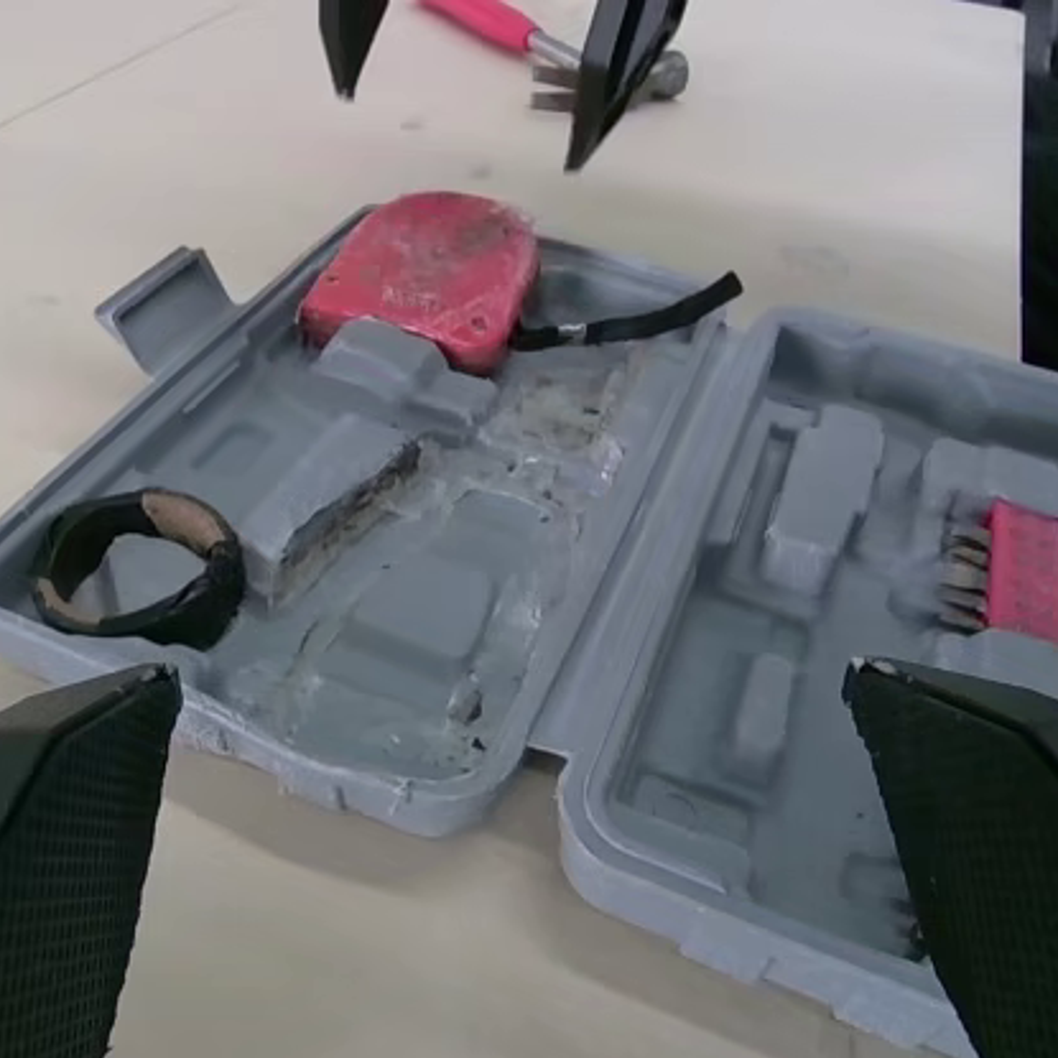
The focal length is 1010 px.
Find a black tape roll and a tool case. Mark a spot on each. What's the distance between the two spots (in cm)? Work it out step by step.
Black tape roll: pixel (195, 618), depth ≈ 20.6 cm
Tool case: pixel (613, 559), depth ≈ 22.1 cm
Gap in the image plane ≈ 8.9 cm
Depth gap = 22.1 - 20.6 = 1.5 cm
Total distance = √(gap in the image plane² + depth gap²) = √(8.9² + 1.5²) = 9.0 cm
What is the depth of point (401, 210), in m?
0.306
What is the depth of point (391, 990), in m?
0.170
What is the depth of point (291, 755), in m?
0.174
